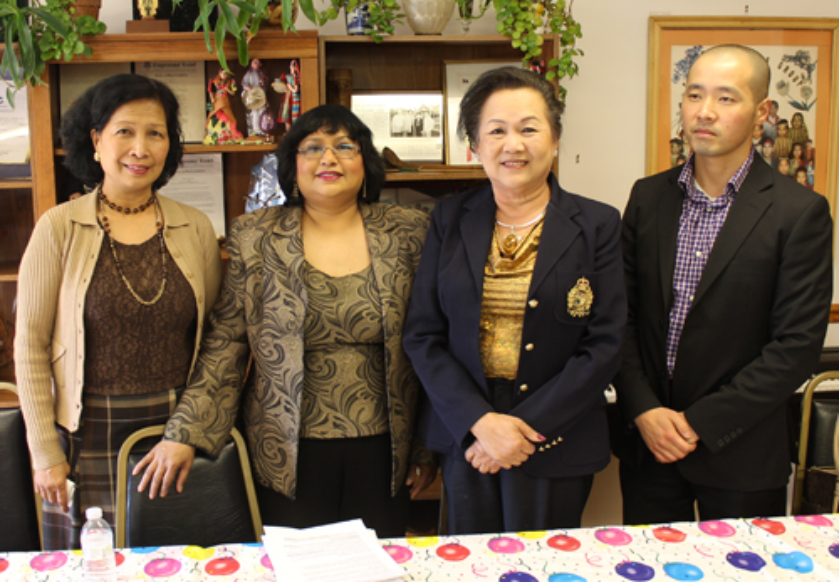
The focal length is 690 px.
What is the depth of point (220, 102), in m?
2.699
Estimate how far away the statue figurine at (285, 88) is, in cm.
261.9
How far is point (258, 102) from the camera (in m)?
2.683
